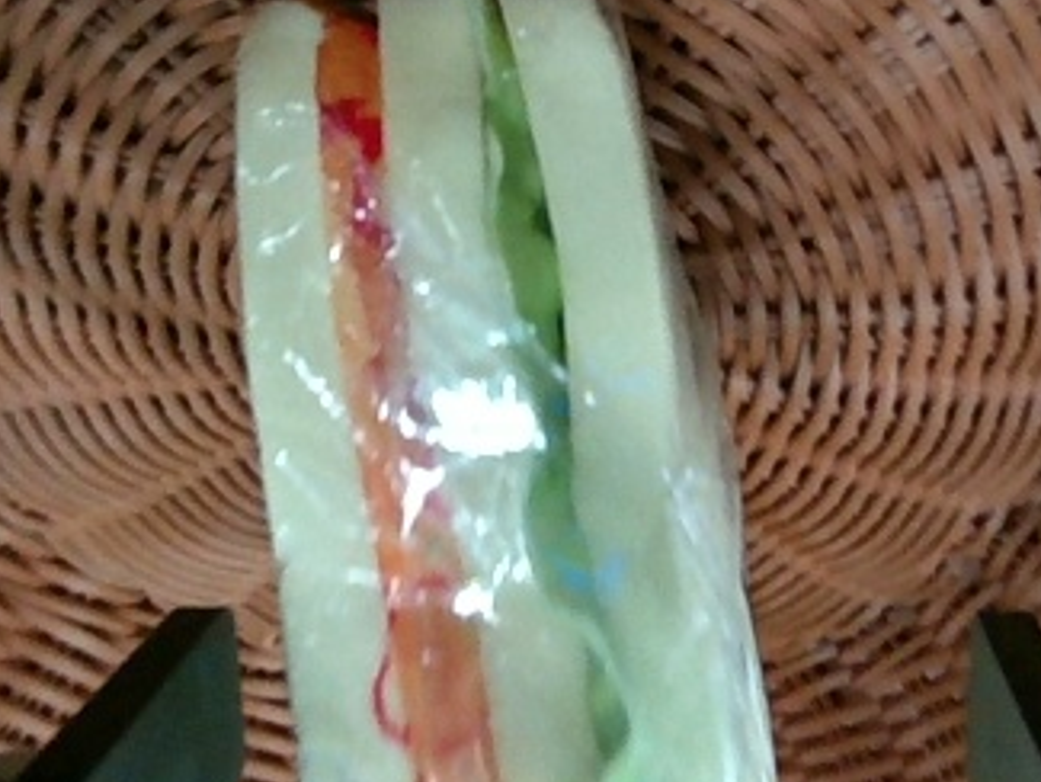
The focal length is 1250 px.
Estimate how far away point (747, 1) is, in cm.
16.7
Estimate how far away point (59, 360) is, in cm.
20.8
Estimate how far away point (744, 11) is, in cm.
16.8
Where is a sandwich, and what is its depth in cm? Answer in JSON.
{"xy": [539, 773], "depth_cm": 13.7}
